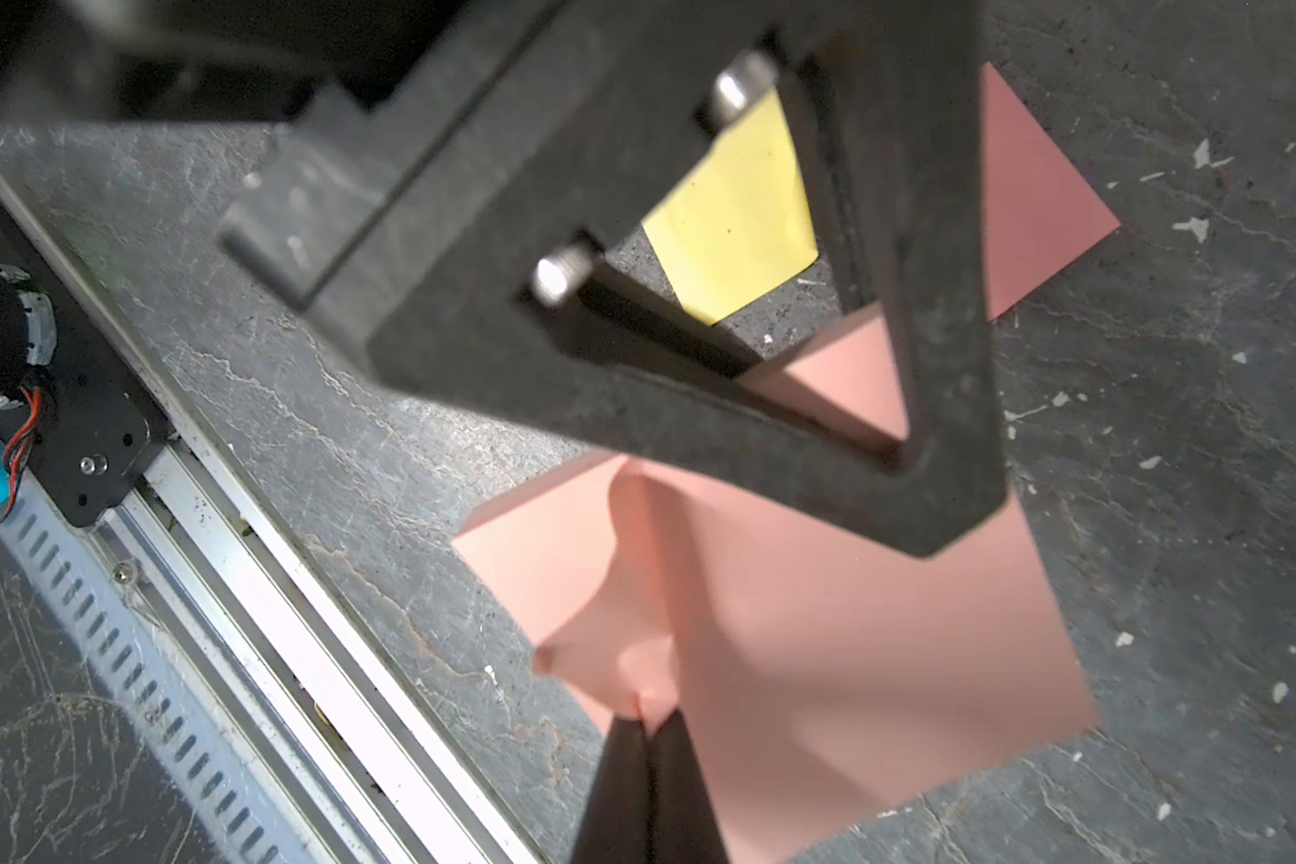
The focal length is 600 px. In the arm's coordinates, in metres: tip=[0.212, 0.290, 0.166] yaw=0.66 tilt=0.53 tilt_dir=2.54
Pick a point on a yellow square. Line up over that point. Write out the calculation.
Yellow square: pixel (728, 229)
Going straight down, the gripper lands at: (728, 535)
Offset right in the picture ≈ 0.000 m
Offset up in the picture ≈ 0.119 m
Picture right, in the arm's axes = (cos(yaw), sin(yaw)) = (cos(0.66), sin(0.66)) = (0.790, 0.613)
Picture up, in the arm's axes = (-sin(yaw), cos(yaw)) = (-0.613, 0.790)
Move = offset right × picture right + offset up × picture up = 0.000 × (0.790, 0.613) + 0.119 × (-0.613, 0.790) = (-0.073, 0.094) m
Target = tip + move = (0.212, 0.290) + (-0.073, 0.094) = (0.139, 0.384) m
Length of the move = √((-0.073)² + 0.094²) = 0.119 m
Already lined up (within 0.02 m)? 0.119 ≥ 0.02, so no
